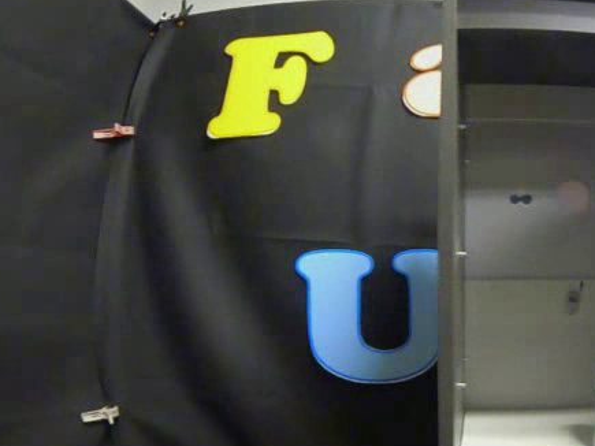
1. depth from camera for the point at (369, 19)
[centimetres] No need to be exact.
approx. 102 centimetres
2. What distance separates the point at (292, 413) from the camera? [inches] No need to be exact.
approx. 34 inches
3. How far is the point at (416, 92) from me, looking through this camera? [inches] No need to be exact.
approx. 37 inches
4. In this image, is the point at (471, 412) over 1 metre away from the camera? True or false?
false
